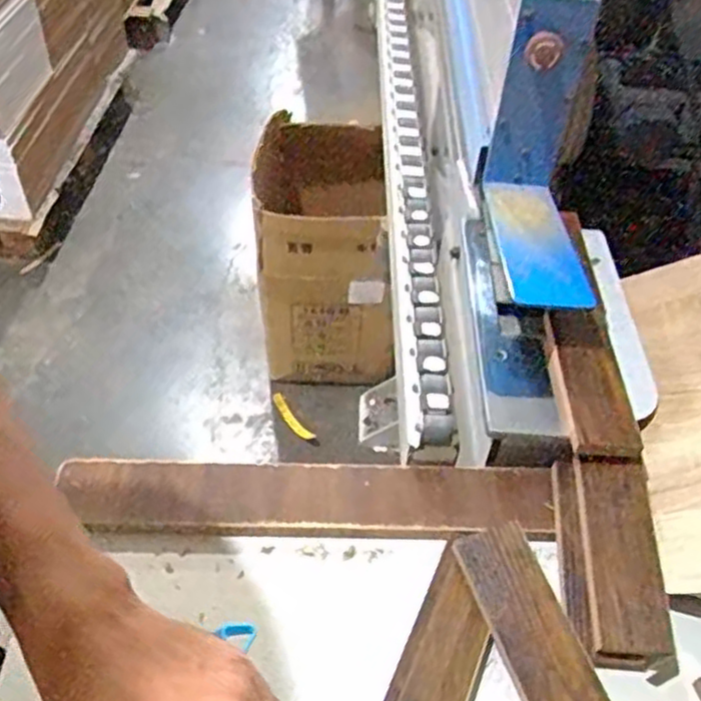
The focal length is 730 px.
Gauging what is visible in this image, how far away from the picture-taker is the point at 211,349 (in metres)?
2.00

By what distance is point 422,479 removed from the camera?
69.6 centimetres

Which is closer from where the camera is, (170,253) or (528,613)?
(528,613)

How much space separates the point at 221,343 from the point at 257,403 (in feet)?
0.83

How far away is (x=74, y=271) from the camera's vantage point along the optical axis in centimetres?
214.1

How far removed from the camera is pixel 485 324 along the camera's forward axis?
0.80 m

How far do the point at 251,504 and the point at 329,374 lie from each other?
46.68 inches

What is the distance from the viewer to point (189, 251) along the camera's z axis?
90.74 inches

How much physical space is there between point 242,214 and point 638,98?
5.586 ft

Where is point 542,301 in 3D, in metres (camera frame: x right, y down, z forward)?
(0.193, -0.049, 0.728)

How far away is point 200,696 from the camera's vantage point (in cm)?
35.2

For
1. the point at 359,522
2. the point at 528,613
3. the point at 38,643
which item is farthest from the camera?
the point at 359,522

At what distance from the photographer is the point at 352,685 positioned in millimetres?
565

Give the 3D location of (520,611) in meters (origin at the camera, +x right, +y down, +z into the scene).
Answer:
(0.138, 0.212, 0.577)

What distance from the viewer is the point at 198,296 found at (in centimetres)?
216.9

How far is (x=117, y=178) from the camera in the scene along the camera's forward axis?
253.5 cm

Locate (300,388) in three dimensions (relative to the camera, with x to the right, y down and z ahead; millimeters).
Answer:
(-129, 99, 1902)

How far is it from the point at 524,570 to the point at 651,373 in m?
0.28

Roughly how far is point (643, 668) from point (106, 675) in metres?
0.43

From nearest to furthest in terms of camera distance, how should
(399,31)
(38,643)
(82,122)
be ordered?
(38,643), (399,31), (82,122)

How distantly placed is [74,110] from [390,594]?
2.43 metres

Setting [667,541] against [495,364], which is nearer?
[667,541]

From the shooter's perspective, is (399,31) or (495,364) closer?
(495,364)
